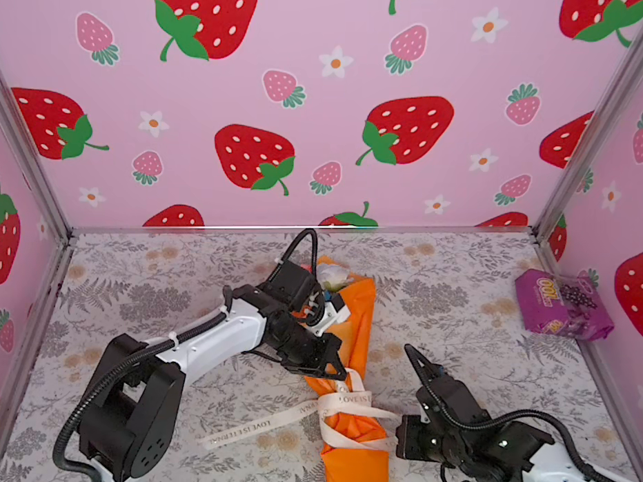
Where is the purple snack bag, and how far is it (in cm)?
(561, 305), 102.1 cm
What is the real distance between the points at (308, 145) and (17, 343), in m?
0.759
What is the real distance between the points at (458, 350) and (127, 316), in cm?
69.6
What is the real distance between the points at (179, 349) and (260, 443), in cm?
41.8
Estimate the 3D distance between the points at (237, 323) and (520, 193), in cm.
88.7
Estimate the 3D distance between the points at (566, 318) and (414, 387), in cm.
34.6
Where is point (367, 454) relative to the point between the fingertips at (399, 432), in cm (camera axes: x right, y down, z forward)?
-6.0, 2.7, -3.1
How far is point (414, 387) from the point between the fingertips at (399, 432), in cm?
13.6
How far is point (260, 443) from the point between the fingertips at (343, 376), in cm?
19.5
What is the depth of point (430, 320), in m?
1.073
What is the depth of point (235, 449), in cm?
89.8
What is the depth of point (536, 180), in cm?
117.1
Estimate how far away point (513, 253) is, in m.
1.202
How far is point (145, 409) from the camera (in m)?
0.508
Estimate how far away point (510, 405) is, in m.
0.951
